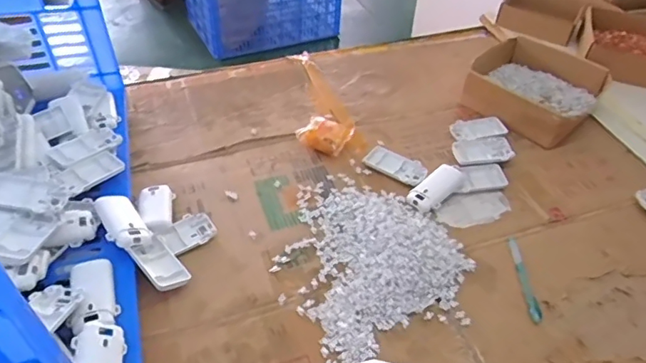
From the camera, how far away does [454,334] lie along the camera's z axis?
589 mm

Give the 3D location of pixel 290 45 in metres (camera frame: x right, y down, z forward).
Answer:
(-0.132, -0.567, 2.171)

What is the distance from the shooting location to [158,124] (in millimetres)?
850

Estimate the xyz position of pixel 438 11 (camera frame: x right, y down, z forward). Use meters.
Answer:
(0.342, -0.502, 1.507)

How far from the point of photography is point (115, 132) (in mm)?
785

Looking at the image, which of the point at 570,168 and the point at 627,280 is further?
the point at 570,168

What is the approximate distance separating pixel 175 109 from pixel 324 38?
142.1 cm

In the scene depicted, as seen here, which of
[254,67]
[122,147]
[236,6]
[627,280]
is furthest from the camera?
[236,6]

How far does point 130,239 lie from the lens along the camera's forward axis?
61.8 cm

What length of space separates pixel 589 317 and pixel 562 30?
0.62 m

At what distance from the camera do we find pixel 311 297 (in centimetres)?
62.2

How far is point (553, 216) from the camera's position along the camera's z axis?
0.71m

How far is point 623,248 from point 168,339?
0.59m

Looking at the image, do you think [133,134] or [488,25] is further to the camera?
[488,25]

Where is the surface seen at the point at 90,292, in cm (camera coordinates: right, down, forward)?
(-25.1, 12.2, 57.2)

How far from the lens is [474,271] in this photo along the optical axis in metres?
0.64

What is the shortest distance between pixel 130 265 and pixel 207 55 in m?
1.65

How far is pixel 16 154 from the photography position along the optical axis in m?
0.68

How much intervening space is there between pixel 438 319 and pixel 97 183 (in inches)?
18.42

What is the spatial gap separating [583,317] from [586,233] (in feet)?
0.46

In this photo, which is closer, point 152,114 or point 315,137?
point 315,137

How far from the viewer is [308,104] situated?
2.869ft

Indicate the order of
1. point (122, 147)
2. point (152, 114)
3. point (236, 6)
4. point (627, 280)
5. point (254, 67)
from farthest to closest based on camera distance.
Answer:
point (236, 6), point (254, 67), point (152, 114), point (122, 147), point (627, 280)
